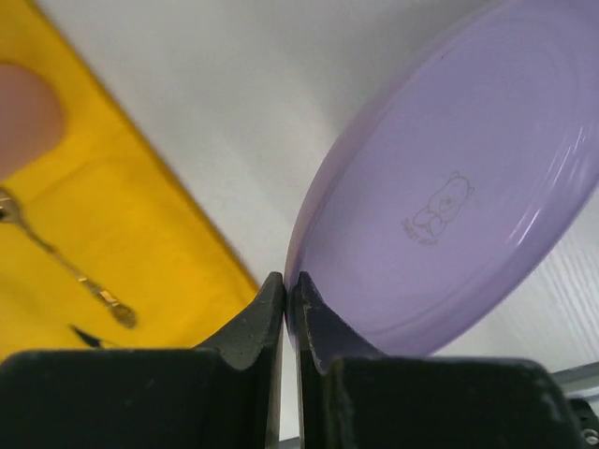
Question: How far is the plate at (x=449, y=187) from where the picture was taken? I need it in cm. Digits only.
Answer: 17.1

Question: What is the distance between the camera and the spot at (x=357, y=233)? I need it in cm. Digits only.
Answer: 16.1

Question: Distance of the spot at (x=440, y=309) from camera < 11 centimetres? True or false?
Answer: false

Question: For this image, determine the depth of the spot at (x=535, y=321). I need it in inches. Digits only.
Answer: 11.3

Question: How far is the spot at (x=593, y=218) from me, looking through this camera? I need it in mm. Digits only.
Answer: 240

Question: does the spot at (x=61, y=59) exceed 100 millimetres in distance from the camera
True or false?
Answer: true

